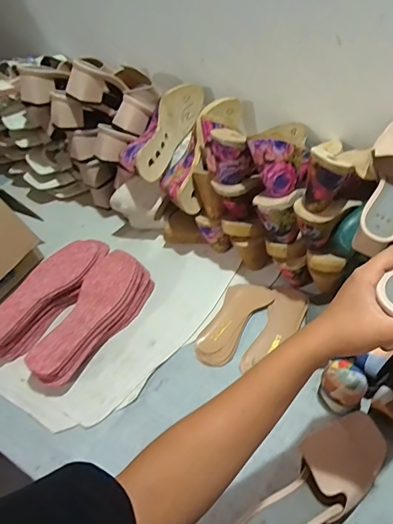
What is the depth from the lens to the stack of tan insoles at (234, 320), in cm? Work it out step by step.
Edge pixels: (259, 285), (202, 363)
Physical span across the line of sight: about 16.6 cm
Span in the image = sqrt((259 - 202)^2 + (363 - 285)^2) = 97 px
Focal length: about 400 px
Depth = focal length * physical span / span in the image = 400 * 16.6 / 97 = 68.5 cm
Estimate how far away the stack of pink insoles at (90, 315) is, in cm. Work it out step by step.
Edge pixels: (137, 260), (44, 384)
Physical span across the line of sight: about 26.5 cm
Span in the image = sqrt((137 - 44)^2 + (384 - 260)^2) = 155 px
Depth = focal length * physical span / span in the image = 400 * 26.5 / 155 = 68.4 cm
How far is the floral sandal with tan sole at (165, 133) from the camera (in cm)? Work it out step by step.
Edge pixels: (191, 83), (147, 182)
Physical span across the line of sight: about 20.4 cm
Span in the image = sqrt((191 - 147)^2 + (182 - 83)^2) = 108 px
Depth = focal length * physical span / span in the image = 400 * 20.4 / 108 = 75.6 cm
